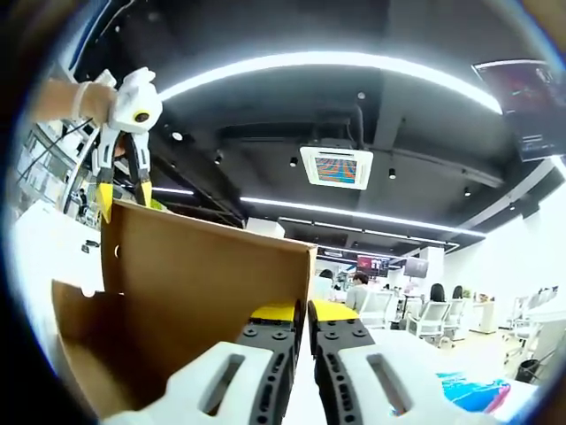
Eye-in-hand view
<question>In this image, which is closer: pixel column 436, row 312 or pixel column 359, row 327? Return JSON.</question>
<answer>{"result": "pixel column 359, row 327"}</answer>
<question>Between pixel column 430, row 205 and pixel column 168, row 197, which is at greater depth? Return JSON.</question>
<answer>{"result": "pixel column 168, row 197"}</answer>
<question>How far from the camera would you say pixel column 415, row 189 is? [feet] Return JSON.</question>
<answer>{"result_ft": 9.5}</answer>
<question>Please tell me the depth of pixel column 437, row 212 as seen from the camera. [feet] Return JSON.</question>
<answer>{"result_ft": 10.6}</answer>
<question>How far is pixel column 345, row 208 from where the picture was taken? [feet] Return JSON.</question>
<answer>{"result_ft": 13.3}</answer>
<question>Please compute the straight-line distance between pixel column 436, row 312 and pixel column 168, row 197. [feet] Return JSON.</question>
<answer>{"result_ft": 23.1}</answer>
